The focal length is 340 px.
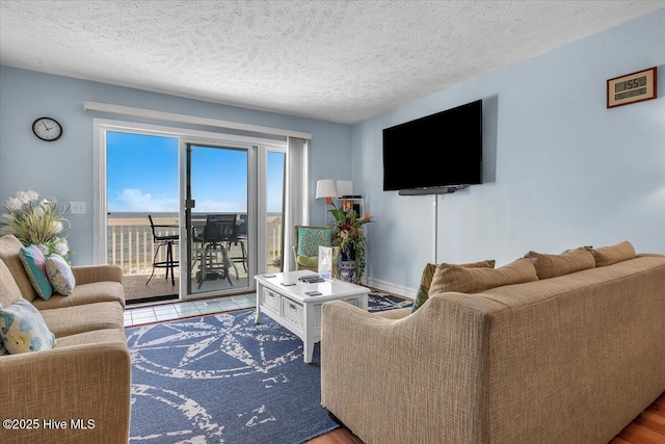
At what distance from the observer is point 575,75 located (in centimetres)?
279

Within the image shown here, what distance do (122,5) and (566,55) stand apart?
11.1 ft

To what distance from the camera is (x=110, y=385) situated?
1.17m

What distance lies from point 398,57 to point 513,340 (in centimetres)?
271

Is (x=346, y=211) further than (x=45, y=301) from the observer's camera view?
Yes

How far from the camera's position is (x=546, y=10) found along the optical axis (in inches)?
92.0

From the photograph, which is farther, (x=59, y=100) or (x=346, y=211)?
(x=346, y=211)

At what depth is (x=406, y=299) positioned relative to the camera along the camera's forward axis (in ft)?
13.9

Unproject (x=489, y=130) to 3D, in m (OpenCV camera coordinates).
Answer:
(1.57, -0.91, 3.43)

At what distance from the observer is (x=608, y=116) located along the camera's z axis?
2605 millimetres

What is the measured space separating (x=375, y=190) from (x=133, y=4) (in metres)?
3.43

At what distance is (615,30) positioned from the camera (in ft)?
8.41

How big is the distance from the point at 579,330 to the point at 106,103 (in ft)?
14.4

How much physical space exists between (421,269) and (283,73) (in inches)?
107

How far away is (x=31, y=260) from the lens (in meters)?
2.29

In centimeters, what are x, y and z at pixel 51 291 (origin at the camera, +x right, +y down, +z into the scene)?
(-194, 48, 237)

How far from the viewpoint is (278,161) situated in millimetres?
4984

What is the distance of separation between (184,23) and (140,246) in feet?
14.0

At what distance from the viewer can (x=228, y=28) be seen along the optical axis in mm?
2543

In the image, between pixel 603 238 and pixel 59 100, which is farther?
pixel 59 100

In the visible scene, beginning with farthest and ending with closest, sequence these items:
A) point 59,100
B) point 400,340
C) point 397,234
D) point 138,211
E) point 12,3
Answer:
point 138,211
point 397,234
point 59,100
point 12,3
point 400,340

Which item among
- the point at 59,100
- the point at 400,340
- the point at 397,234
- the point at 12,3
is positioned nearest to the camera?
the point at 400,340

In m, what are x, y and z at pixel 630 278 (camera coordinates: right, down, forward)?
(1.33, 0.25, 1.54)
